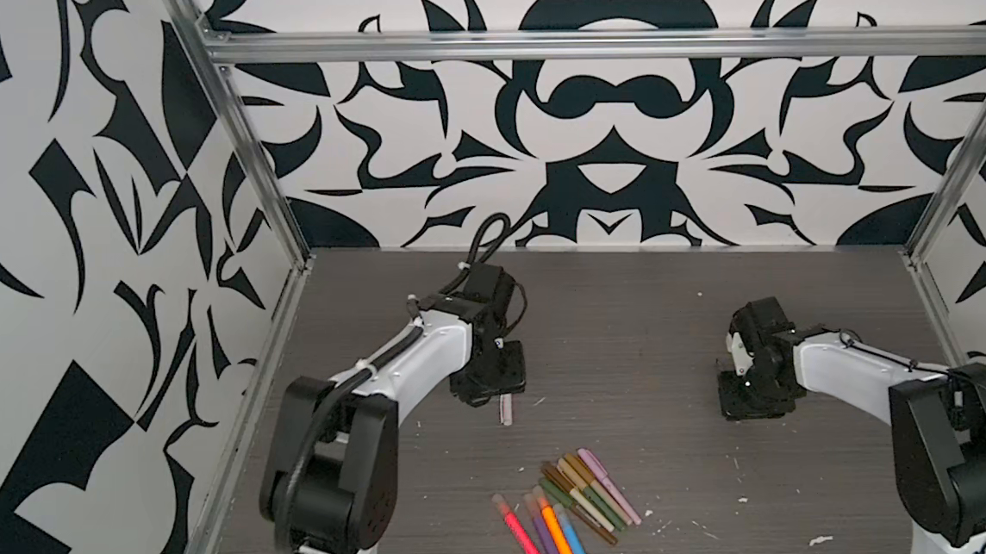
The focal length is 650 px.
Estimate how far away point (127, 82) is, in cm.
81.4
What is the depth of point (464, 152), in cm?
111.1
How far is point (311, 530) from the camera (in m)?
0.534
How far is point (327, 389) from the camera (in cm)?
54.4
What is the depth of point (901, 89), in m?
1.029
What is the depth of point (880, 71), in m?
1.000
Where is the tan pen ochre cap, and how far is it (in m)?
(568, 456), 0.955 m
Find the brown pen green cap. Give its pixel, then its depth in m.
(561, 498), 0.915 m
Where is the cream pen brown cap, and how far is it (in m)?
(548, 469), 0.943 m
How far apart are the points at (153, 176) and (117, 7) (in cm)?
20.4
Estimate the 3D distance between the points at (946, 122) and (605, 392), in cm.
70.7
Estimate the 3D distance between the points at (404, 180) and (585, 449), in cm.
57.0
